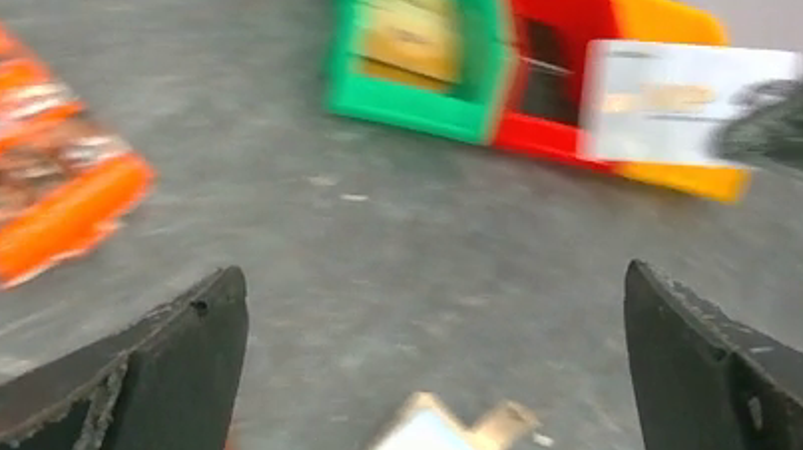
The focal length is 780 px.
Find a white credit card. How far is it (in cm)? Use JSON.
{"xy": [660, 100], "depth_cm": 35.6}
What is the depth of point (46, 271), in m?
0.426
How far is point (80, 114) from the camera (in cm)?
46.0
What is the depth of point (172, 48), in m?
0.546
